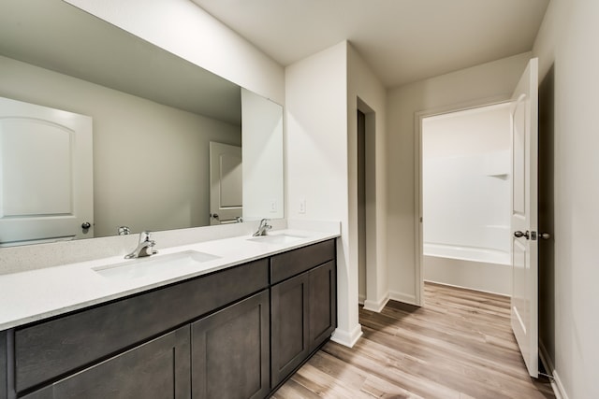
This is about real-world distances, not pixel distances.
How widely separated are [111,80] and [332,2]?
140 cm

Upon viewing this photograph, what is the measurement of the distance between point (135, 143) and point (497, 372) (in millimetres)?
2661

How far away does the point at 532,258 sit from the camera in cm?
148

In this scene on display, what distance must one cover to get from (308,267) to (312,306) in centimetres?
28

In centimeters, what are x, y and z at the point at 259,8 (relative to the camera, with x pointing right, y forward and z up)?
(-26, 161, 126)

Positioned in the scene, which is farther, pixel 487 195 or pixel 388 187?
pixel 487 195

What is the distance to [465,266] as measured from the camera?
115 inches

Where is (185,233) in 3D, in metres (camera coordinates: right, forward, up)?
(-0.73, 1.57, -0.22)

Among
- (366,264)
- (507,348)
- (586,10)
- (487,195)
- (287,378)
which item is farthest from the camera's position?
(487,195)

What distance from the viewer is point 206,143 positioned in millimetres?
1716

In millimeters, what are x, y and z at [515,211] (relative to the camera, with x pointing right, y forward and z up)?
(1689, 1902, -95)

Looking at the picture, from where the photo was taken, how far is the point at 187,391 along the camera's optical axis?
0.96m

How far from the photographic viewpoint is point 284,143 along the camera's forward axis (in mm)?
2281

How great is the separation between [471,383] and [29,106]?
272cm

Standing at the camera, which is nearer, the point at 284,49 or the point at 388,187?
the point at 284,49

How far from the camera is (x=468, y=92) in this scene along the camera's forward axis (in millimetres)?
2359

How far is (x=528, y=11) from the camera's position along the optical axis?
1.63m

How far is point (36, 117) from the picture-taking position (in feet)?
3.44

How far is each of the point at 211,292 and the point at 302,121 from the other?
5.28 ft

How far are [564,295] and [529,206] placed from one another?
517 millimetres

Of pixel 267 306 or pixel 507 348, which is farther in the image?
pixel 507 348

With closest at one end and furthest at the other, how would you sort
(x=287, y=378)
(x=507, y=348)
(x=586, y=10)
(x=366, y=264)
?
(x=586, y=10) < (x=287, y=378) < (x=507, y=348) < (x=366, y=264)

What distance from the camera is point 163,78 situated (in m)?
1.50
